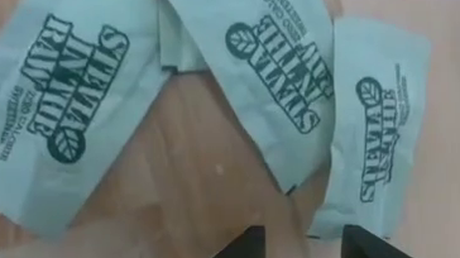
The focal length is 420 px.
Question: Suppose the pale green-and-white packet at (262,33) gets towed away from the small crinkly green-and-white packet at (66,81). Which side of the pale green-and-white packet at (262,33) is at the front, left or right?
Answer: Right

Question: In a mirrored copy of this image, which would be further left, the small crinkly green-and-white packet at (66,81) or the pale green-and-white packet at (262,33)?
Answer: The pale green-and-white packet

